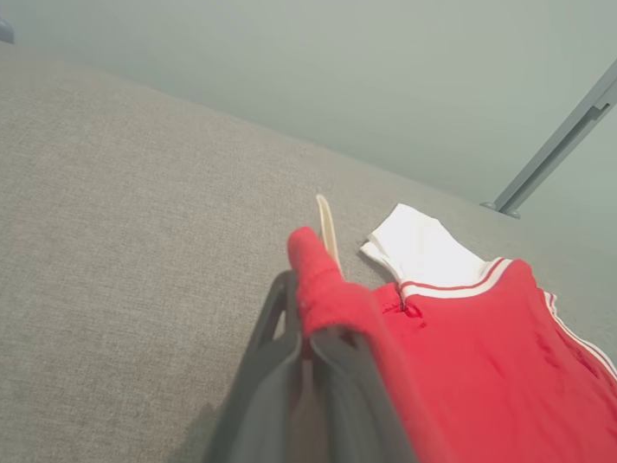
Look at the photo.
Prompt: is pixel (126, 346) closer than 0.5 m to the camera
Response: yes

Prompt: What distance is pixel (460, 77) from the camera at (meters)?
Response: 0.744 m

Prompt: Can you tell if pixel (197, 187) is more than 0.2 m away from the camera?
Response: yes

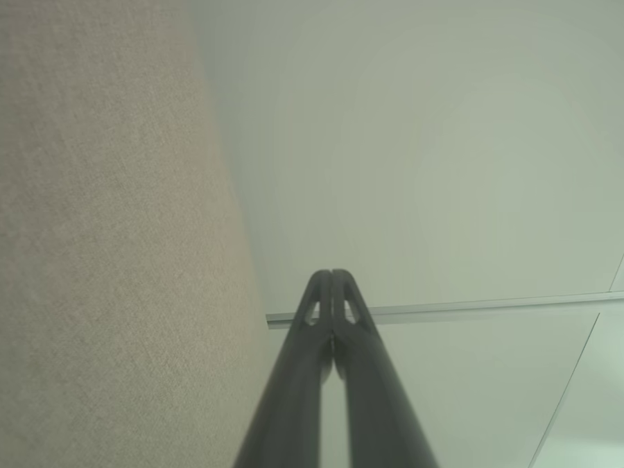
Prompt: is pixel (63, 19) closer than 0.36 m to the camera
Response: yes

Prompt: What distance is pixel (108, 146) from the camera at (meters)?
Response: 0.208 m

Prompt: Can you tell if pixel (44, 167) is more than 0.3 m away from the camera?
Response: no

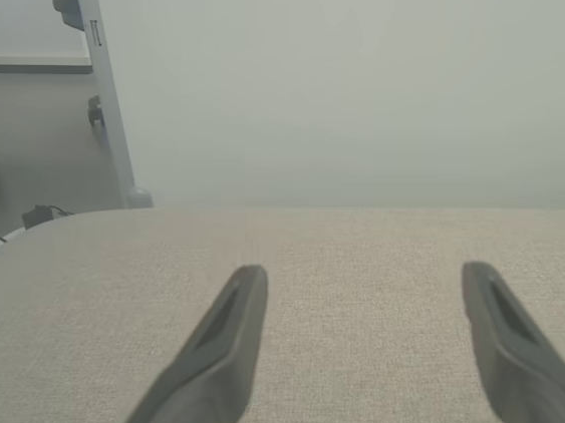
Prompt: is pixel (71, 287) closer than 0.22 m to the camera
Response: no

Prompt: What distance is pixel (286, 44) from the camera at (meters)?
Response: 0.750 m

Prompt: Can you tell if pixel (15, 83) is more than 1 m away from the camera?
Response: yes

